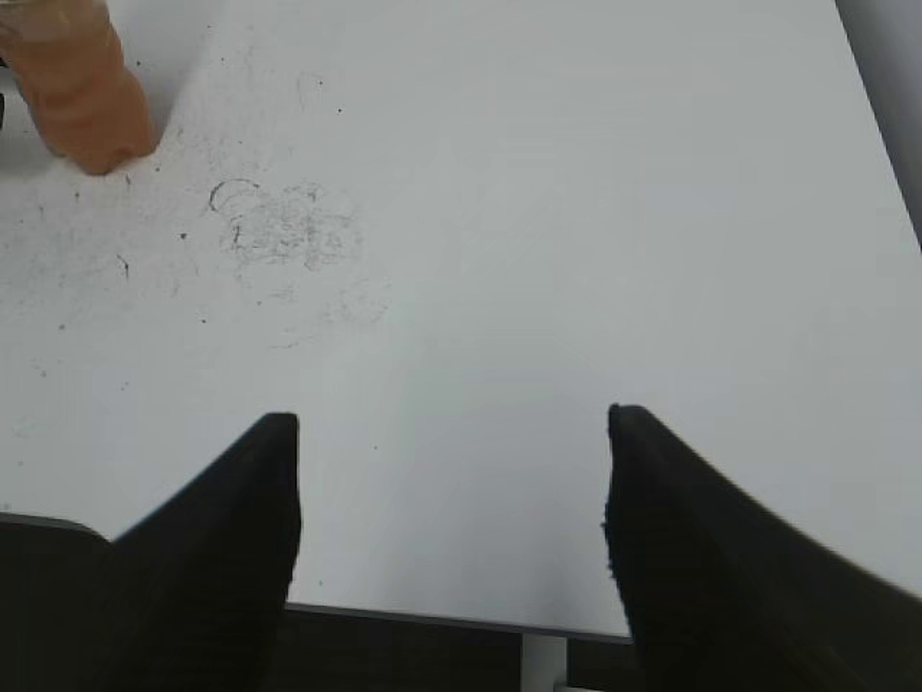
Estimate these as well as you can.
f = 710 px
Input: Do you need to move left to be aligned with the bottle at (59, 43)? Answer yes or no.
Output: yes
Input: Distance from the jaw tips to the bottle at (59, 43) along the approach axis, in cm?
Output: The axial distance from the jaws to the bottle at (59, 43) is 26.1 cm.
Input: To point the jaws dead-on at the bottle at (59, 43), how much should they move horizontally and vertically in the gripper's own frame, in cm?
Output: The alignment correction needed for the bottle at (59, 43) in the tool frame is 18.0 cm to the left and 5.2 cm up.
